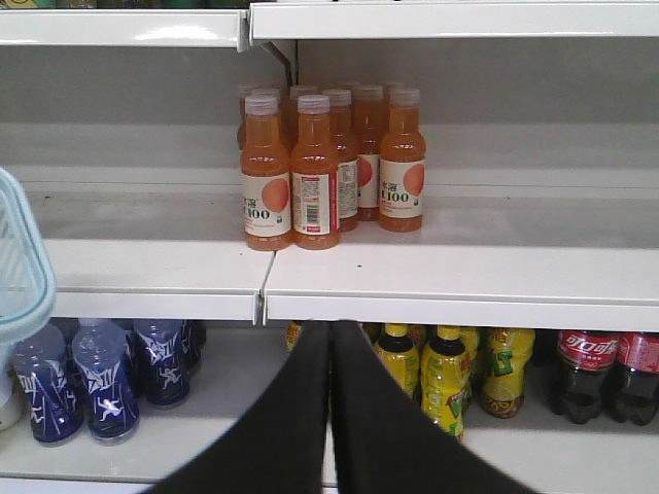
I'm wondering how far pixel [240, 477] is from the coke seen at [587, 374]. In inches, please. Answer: I'd say 31.8 inches.
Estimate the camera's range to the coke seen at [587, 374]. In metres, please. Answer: Close to 0.746 metres.
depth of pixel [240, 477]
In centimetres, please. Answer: 6.0 centimetres.
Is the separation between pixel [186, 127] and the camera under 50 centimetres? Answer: no
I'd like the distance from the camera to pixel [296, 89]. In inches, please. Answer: About 26.9 inches from the camera.
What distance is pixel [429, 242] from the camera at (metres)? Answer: Somewhere near 0.697 metres.
